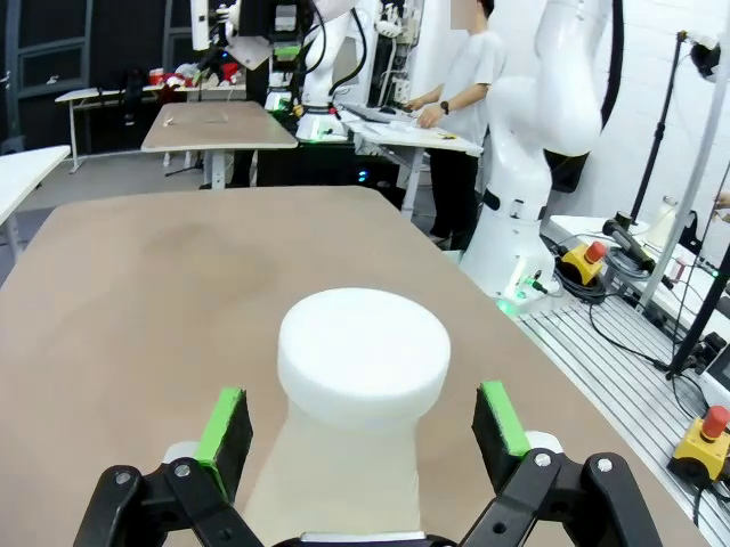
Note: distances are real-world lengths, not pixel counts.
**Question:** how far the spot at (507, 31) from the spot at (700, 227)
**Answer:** My estimate is 2.19 meters.

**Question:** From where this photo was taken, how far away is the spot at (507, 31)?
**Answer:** It's 2.82 meters away.

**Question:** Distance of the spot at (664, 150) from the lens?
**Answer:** Roughly 1.87 meters from the viewpoint.

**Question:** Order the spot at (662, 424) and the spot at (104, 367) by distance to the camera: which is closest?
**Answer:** The spot at (104, 367) is nearer.

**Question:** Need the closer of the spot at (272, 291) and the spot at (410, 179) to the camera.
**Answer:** The spot at (272, 291) is nearer the lens.

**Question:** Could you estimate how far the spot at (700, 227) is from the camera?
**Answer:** Estimated at 1.68 meters.

